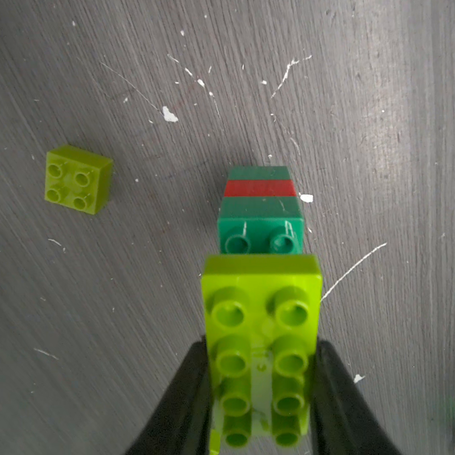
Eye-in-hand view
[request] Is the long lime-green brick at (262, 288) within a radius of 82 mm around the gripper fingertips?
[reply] yep
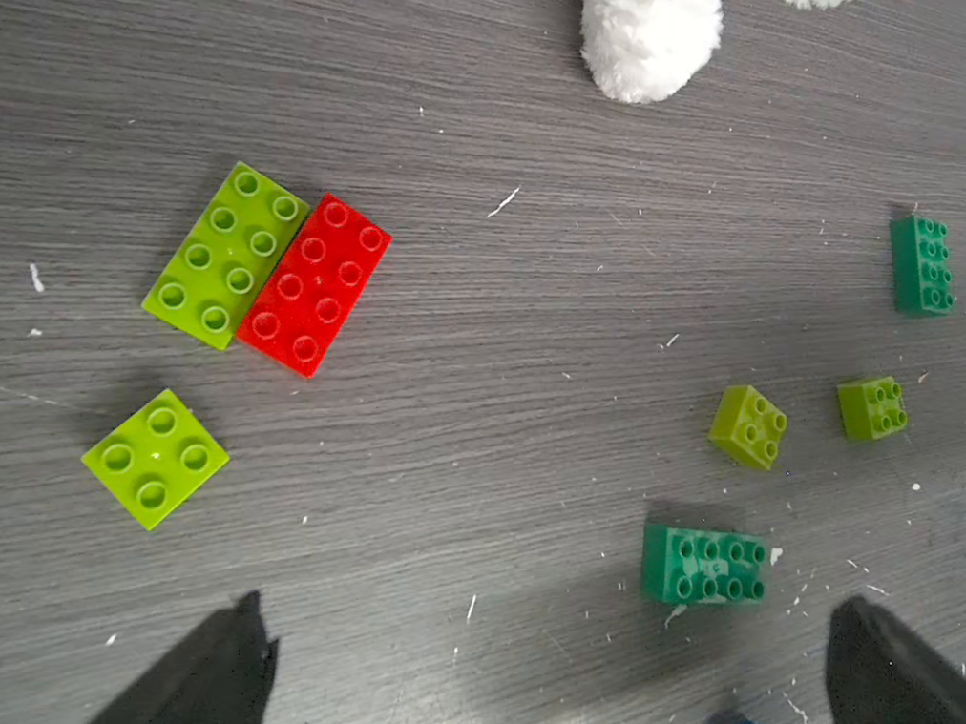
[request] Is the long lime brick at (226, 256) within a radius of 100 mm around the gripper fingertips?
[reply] nope
